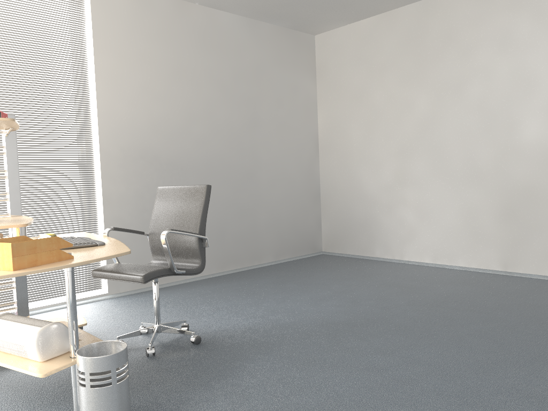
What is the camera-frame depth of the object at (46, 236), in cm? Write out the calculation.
Edge pixels: (36, 237), (56, 235)
Actual size across the view ≈ 13.1 cm
Size in the image = √((56 - 36)² + (237 - 235)²) = 20 px
Focal length ≈ 470 px
Distance = focal length × actual size / size in the image = 470 × 13.1 / 20 = 307.9 cm
